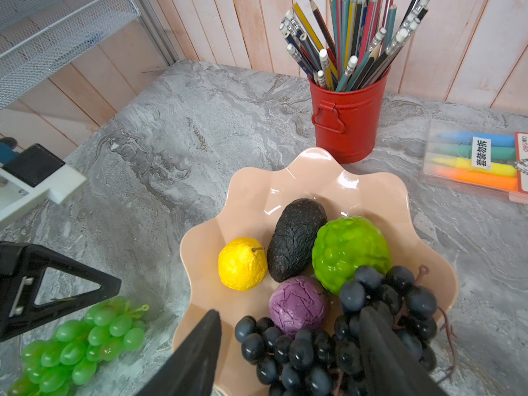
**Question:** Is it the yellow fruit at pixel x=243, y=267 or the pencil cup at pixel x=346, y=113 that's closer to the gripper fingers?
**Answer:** The yellow fruit.

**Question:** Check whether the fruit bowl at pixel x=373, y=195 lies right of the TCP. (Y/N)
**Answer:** Y.

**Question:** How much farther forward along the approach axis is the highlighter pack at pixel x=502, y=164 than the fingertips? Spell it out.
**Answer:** Nineteen centimetres.

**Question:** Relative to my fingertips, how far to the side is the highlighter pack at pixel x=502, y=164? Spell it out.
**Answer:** Right twenty-six centimetres.

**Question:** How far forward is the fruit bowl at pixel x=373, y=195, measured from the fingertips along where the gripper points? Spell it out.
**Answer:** Fifteen centimetres.

